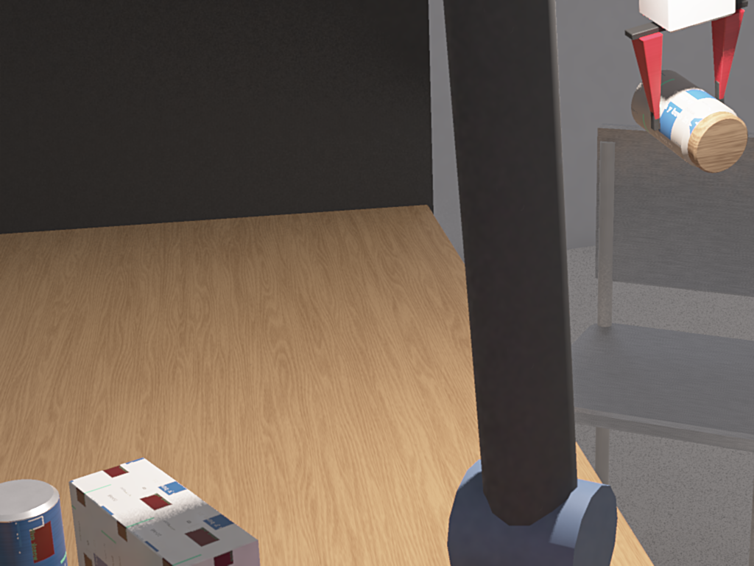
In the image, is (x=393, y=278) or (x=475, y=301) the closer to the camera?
(x=475, y=301)

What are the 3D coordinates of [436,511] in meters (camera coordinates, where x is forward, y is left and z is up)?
(1.352, -0.059, -0.228)

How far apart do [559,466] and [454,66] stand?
0.325 metres

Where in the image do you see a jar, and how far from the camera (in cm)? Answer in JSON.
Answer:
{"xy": [693, 124], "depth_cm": 128.0}

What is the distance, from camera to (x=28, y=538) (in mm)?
1150

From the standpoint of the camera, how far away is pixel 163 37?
2.299 m

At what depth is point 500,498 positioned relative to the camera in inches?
41.80

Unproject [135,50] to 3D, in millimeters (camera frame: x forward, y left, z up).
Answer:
(2299, 411, 395)

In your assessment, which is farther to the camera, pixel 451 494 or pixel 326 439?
pixel 326 439

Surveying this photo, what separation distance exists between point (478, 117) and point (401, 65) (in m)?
1.465

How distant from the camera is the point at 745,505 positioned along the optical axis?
2864 millimetres

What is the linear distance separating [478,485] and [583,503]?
0.292 ft

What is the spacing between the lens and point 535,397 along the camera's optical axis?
1012mm

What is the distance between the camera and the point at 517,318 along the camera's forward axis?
982 mm

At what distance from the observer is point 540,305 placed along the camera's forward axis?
3.217 feet

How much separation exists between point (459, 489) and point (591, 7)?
11.532ft

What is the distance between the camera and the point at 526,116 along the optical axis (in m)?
0.919

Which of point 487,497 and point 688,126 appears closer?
point 487,497
